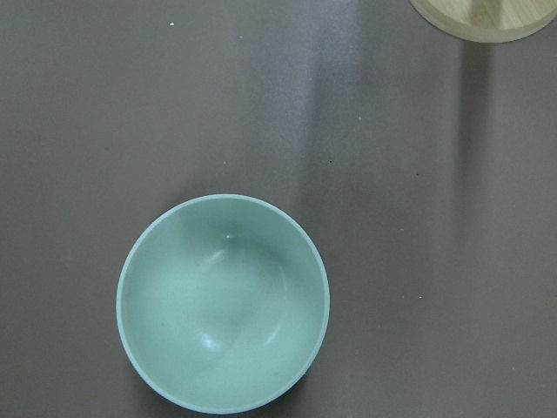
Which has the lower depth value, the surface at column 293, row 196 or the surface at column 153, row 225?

The surface at column 153, row 225.

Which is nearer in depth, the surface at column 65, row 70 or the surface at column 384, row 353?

The surface at column 384, row 353.

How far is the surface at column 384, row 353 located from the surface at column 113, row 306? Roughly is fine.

Around 209 millimeters.

